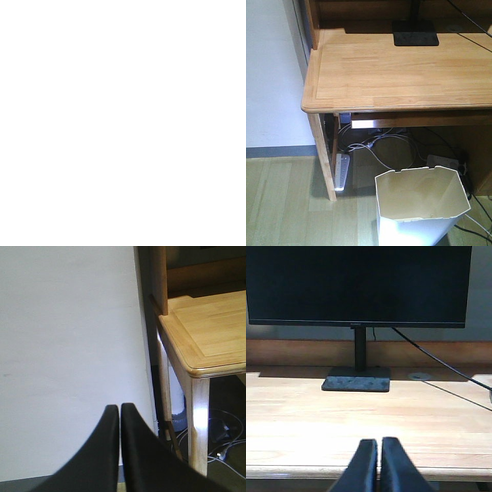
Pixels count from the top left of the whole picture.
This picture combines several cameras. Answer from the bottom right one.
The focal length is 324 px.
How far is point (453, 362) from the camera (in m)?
1.009
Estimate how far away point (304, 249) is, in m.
0.778
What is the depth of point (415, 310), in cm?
83.0
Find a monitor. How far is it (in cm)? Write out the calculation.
Pixel: (355, 279)
Edge pixels: (248, 312), (465, 312)
Size in the image = 465 - 248 = 217 px
Physical size ~ 55.1 cm
Distance = focal length * physical size / size in the image = 324 * 55.1 / 217 = 82.3 cm
